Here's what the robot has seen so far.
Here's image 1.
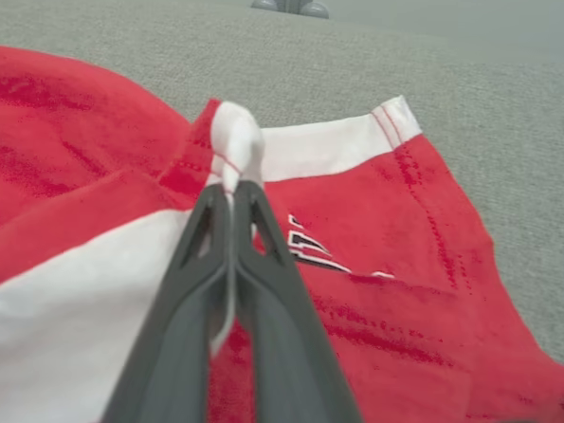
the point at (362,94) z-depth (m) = 0.264
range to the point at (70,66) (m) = 0.184
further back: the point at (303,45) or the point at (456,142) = point at (303,45)
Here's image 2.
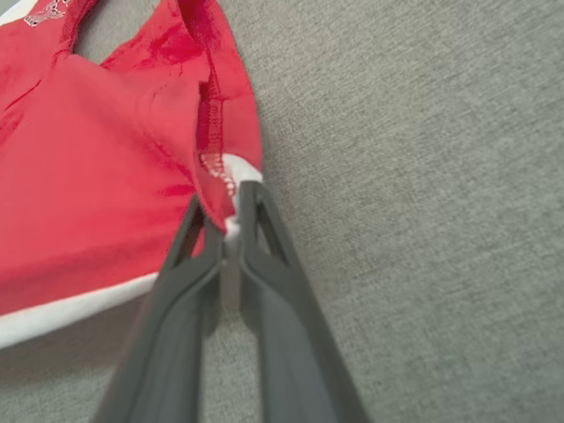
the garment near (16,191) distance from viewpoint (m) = 0.188
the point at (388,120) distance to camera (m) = 0.141
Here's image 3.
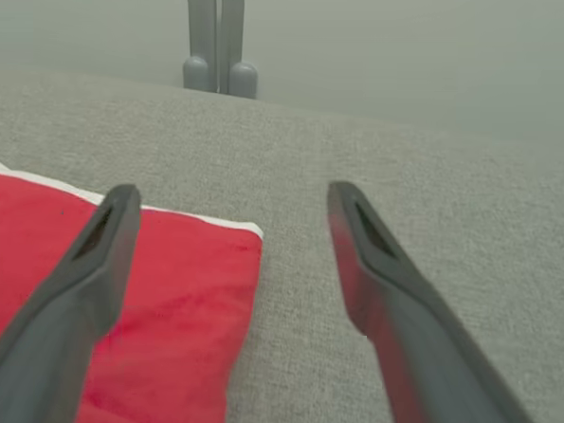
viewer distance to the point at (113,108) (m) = 0.328
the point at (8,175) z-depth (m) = 0.205
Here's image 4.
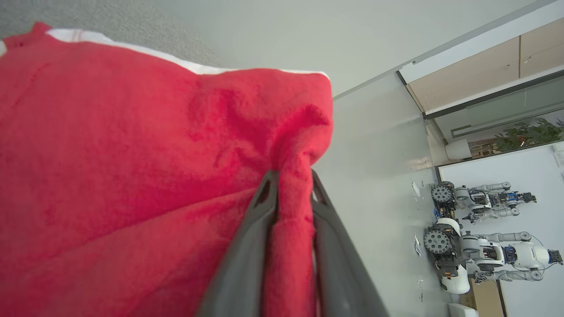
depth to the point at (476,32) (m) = 0.491
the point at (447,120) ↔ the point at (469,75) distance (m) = 0.968
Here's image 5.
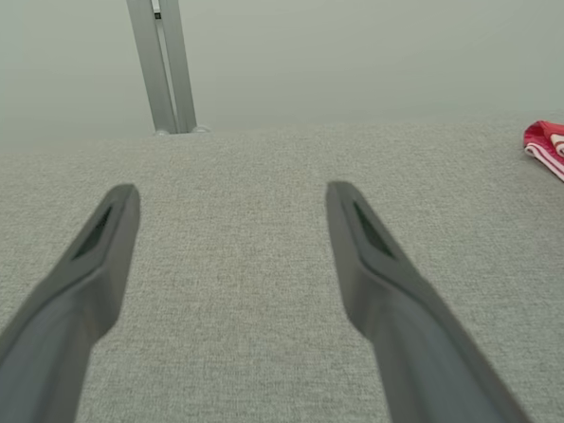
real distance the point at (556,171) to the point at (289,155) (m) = 0.203
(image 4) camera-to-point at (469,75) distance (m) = 2.858
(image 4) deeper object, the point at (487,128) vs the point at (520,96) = point at (487,128)
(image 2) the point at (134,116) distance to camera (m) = 0.158
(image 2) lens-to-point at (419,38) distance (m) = 0.144
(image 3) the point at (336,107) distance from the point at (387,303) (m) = 0.612
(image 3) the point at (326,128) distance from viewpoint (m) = 0.349
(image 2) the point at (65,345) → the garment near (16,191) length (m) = 0.068
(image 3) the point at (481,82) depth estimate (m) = 0.615
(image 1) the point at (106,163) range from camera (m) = 0.175
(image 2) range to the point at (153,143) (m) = 0.153
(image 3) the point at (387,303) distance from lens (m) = 0.083
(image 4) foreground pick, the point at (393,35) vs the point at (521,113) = point at (393,35)
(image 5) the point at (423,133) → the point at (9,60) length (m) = 0.676
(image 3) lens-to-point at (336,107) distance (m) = 0.670
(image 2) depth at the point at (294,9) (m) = 0.175
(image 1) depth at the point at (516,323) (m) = 0.174
